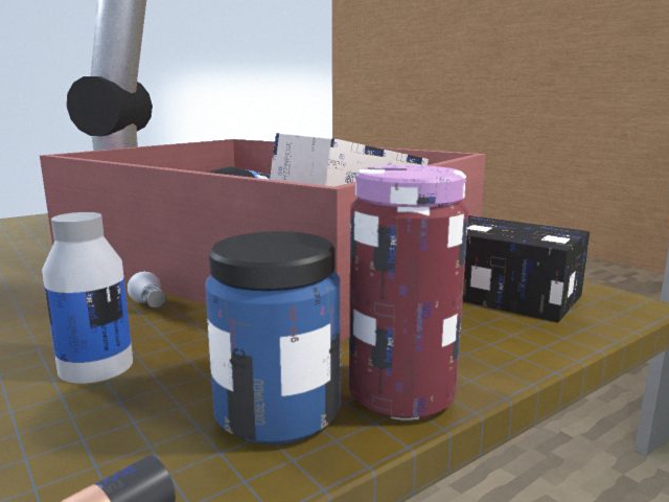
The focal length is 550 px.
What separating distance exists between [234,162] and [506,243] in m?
0.496

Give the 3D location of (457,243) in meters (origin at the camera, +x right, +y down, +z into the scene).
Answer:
(0.067, -0.004, 0.299)

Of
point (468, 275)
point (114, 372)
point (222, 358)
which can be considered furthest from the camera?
point (468, 275)

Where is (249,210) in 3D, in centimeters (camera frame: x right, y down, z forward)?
(-6.9, -3.3, 44.5)

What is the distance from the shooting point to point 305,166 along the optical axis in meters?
0.504

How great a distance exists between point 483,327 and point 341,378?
14.5cm

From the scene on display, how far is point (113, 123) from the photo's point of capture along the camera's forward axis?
81.2cm

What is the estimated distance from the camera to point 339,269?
1.342 feet

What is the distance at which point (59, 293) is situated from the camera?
34.9 cm

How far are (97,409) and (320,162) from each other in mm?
271

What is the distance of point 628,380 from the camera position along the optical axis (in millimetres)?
2247

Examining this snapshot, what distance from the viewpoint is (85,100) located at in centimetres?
81.1

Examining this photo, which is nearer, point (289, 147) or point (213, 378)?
point (213, 378)

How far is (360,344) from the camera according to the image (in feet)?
1.052

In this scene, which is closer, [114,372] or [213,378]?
[213,378]

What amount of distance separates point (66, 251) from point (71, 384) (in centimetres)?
8.9

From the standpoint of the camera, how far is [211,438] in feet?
1.006

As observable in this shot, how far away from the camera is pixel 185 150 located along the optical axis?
76.4cm

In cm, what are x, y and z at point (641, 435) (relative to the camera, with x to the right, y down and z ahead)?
(99.1, 59.5, 177.0)

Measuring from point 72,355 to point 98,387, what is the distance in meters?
0.027

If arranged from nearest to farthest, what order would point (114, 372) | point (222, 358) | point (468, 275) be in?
1. point (222, 358)
2. point (114, 372)
3. point (468, 275)

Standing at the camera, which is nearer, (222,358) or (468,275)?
(222,358)

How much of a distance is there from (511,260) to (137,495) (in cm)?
35.0
